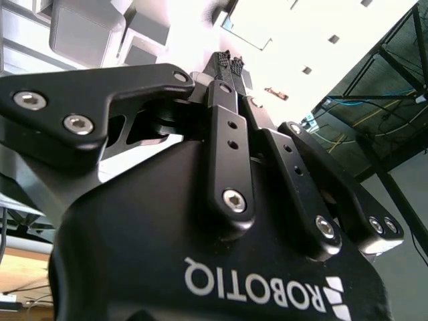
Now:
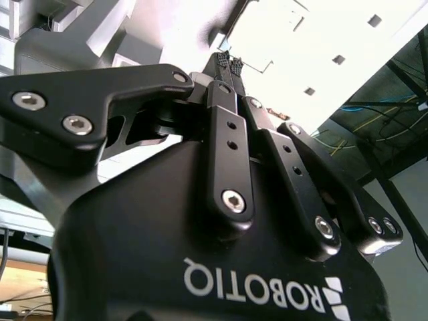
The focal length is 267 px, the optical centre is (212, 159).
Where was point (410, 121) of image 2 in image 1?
[409, 115]
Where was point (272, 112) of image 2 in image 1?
[271, 92]
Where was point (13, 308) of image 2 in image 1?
[17, 299]
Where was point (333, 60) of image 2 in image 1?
[328, 40]
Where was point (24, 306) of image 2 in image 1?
[28, 297]
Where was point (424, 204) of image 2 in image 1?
[423, 196]
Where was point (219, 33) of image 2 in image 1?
[222, 12]
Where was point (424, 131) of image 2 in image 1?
[423, 126]
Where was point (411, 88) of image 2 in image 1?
[410, 82]
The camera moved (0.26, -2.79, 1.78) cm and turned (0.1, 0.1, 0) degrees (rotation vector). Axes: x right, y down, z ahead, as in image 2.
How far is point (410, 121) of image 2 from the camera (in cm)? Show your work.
In image 1: (409, 115)
Lens distortion: small
Corrected for the turn = (409, 115) rotated by (-0.1, -0.1, 0) degrees = (408, 116)
Disparity in y = 116 − 121 = -5 px, too small to triangulate
Depth ≈ 139.5 cm
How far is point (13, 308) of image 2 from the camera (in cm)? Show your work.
In image 1: (17, 299)
Lens distortion: small
Corrected for the turn = (17, 299) rotated by (-0.1, -0.1, 0) degrees = (16, 300)
Disparity in y = 300 − 308 = -8 px, too small to triangulate
Depth ≈ 114.0 cm
